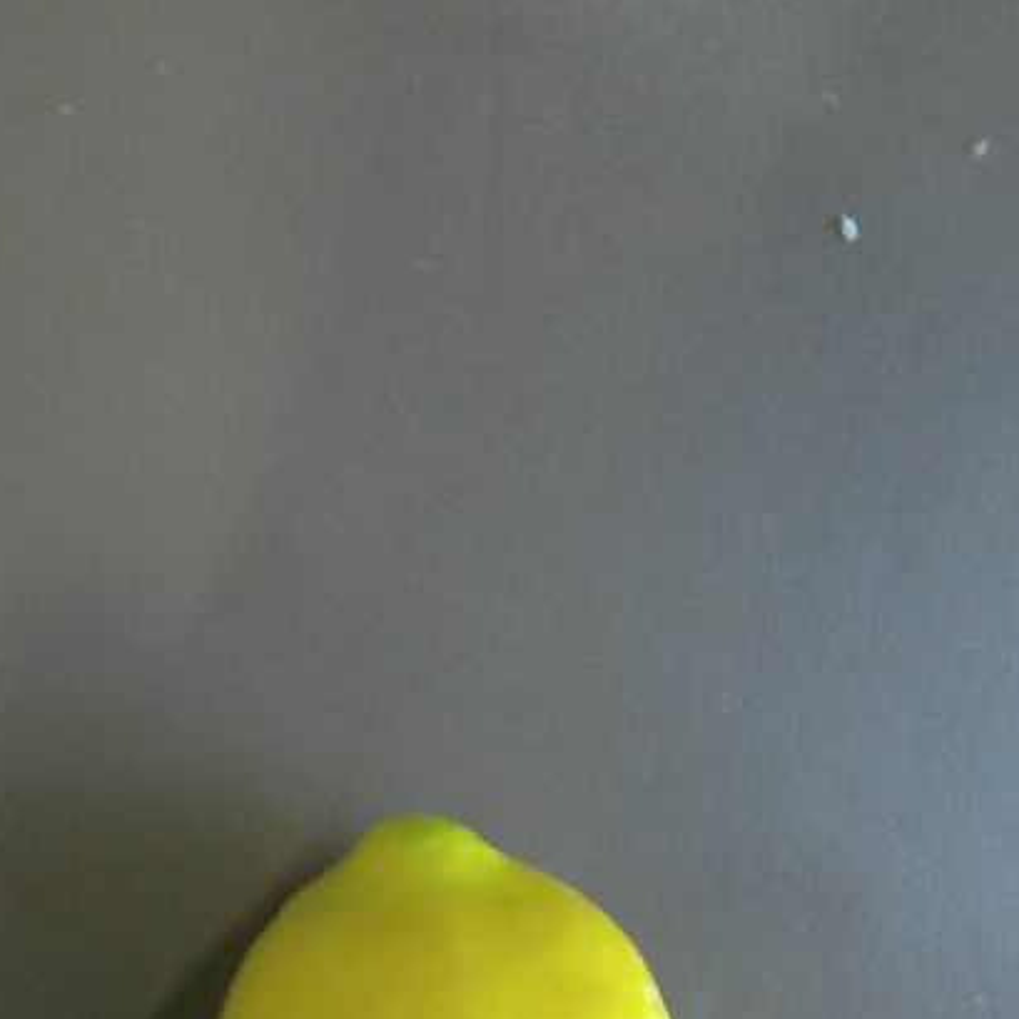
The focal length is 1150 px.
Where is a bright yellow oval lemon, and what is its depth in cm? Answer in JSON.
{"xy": [434, 975], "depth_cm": 12.9}
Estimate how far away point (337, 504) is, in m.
0.175
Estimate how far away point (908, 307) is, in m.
0.177
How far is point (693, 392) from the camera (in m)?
0.177
